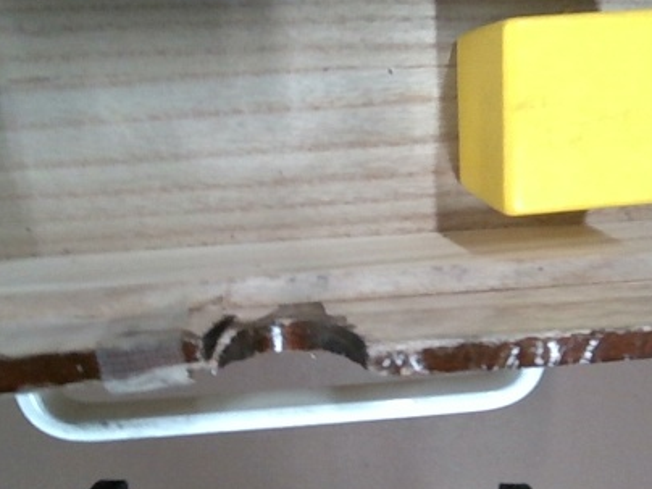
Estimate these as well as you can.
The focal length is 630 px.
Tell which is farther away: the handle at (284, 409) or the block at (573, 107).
The handle.
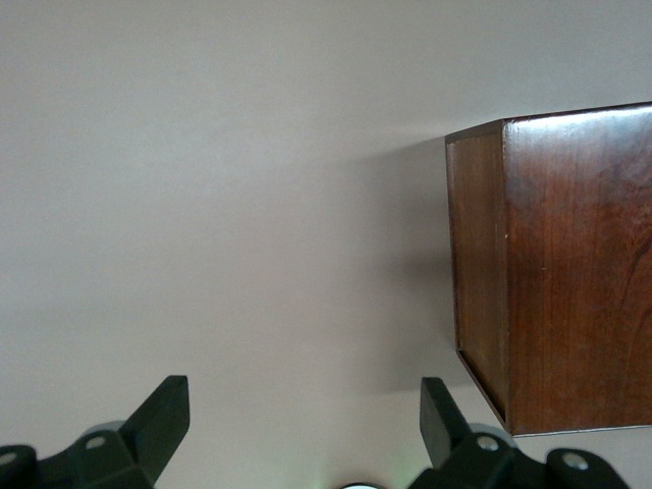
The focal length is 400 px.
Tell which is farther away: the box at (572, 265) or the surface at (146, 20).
The surface at (146, 20).
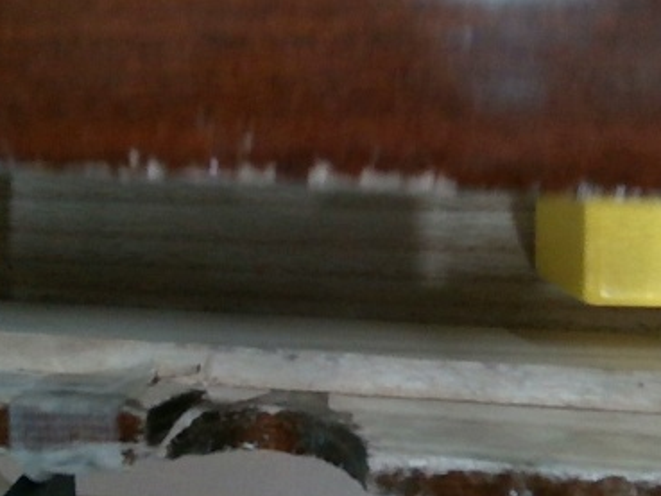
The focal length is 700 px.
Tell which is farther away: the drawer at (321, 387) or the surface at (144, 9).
The drawer at (321, 387).
